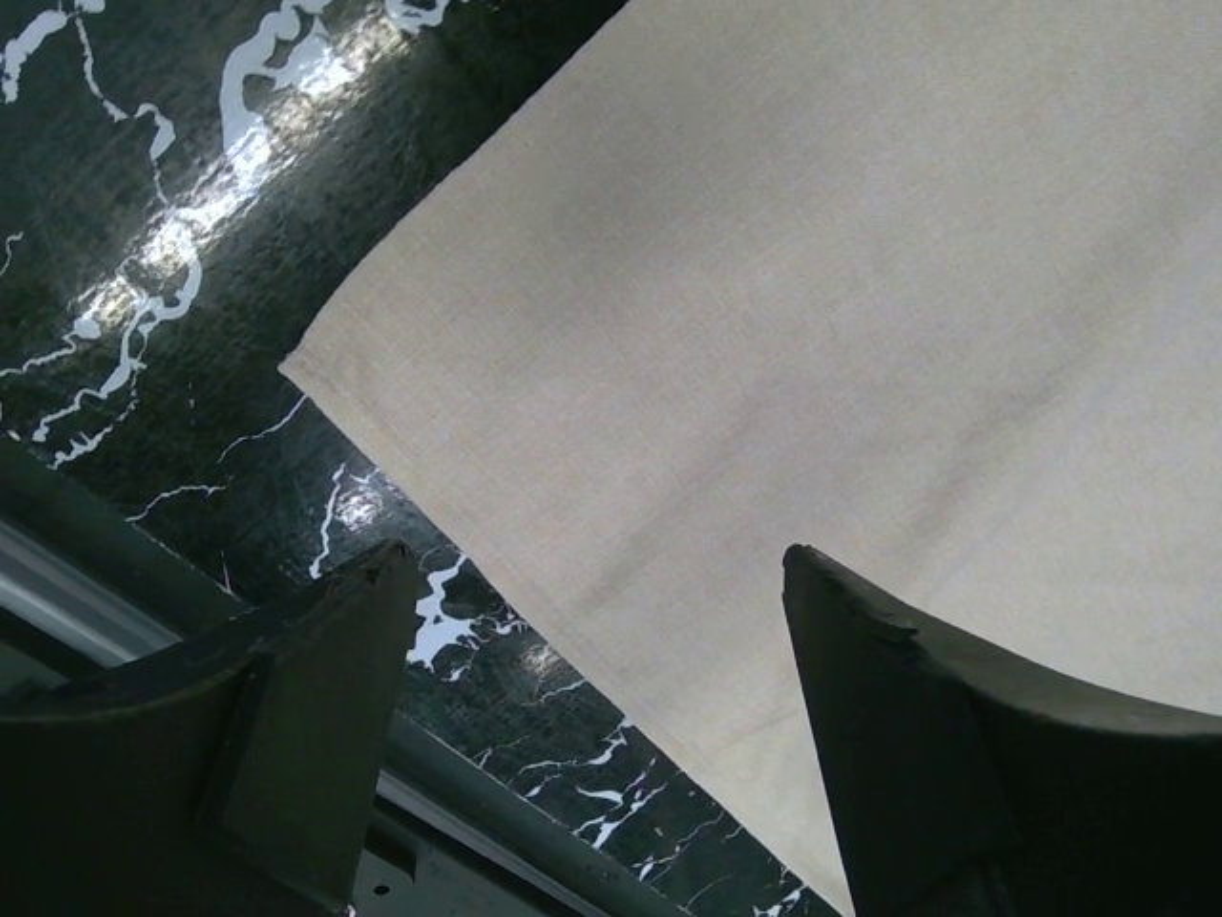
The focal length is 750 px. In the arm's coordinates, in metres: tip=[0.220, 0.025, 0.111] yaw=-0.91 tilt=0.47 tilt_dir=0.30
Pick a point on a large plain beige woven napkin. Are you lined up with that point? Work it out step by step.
Large plain beige woven napkin: pixel (850, 277)
Where the gripper would land: (552, 395)
Offset right in the picture ≈ 0.097 m
Offset up in the picture ≈ 0.036 m
Picture right, in the arm's axes = (cos(yaw), sin(yaw)) = (cos(-0.91), sin(-0.91)) = (0.614, -0.790)
Picture up, in the arm's axes = (-sin(yaw), cos(yaw)) = (0.790, 0.614)
Move = offset right · picture right + offset up · picture up = 0.097 · (0.614, -0.790) + 0.036 · (0.790, 0.614) = (0.088, -0.055) m
New position = tip + move = (0.220, 0.025) + (0.088, -0.055) = (0.308, -0.030) m
Distance to move = √(0.088² + (-0.055)²) = 0.104 m
Lined up (within 0.02 m)? 0.104 ≥ 0.02, so no
